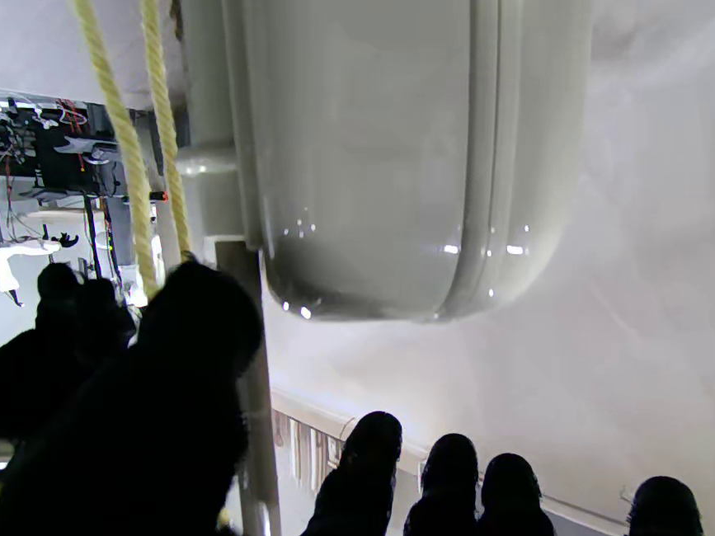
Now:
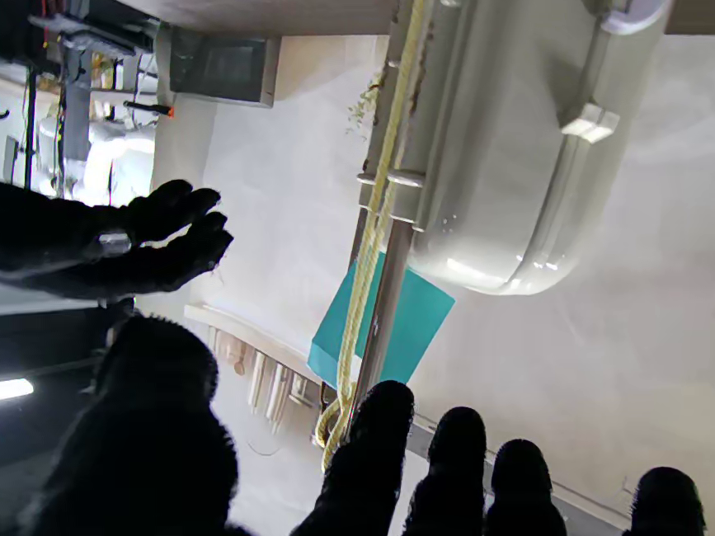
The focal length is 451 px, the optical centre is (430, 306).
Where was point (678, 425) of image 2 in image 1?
out of view
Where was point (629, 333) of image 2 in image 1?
[701, 314]
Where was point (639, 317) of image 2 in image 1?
[709, 288]
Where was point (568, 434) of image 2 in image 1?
[651, 464]
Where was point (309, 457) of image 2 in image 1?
hidden
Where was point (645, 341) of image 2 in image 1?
out of view
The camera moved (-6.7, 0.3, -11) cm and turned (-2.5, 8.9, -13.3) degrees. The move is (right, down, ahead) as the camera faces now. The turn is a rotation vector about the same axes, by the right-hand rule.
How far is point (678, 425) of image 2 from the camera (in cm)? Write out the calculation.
Match in image 1: out of view, so can't triangulate
Depth ≈ 47.3 cm
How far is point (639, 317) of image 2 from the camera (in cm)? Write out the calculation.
Match in image 1: (709, 288)
Lens distortion: small
Without the rotation = (709, 288) rotated by (2.5, -8.9, 13.3) degrees = (620, 323)
Parallax in x = 620 - 639 = -19 px
Pixels from centre = 620 - 430 = 190 px
Depth = (focal length · move right - pixels from centre · move ahead) / parallax = (451 · (-6.7) - 190 · (-11)) / (-19) = (-3021.7 - (-2090)) / (-19) = -931.7 / (-19) = 49.0 cm
